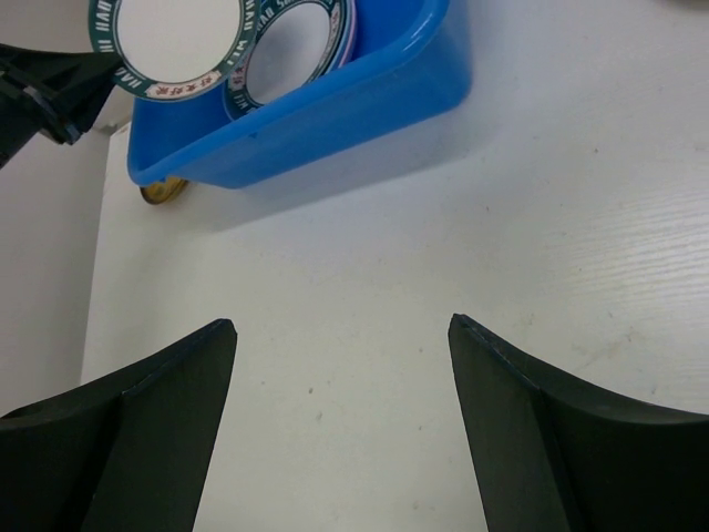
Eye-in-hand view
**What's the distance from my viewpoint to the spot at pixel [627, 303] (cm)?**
28.9 cm

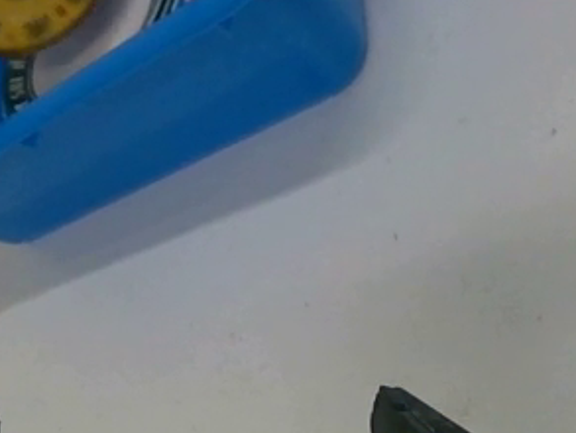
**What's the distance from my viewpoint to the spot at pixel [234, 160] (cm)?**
49.4 cm

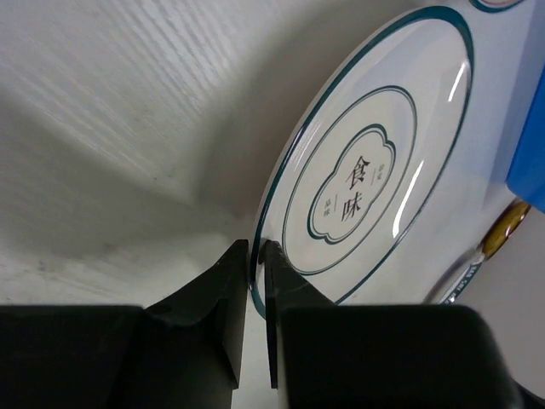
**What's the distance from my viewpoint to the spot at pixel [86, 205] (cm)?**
10.6 cm

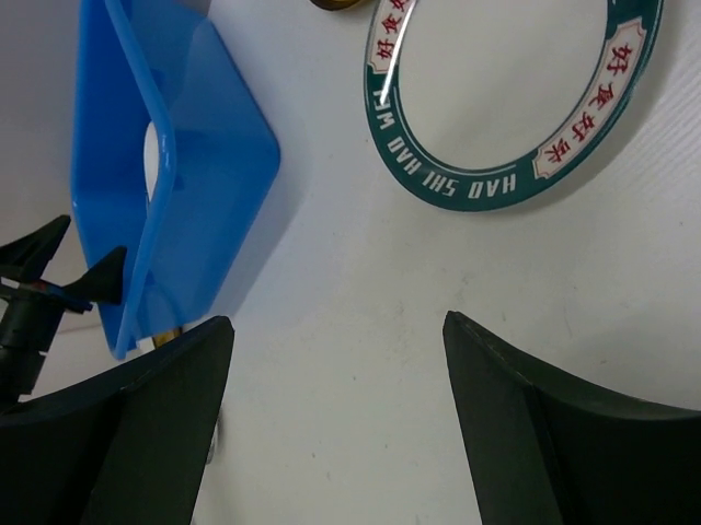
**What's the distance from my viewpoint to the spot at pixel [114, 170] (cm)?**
65.5 cm

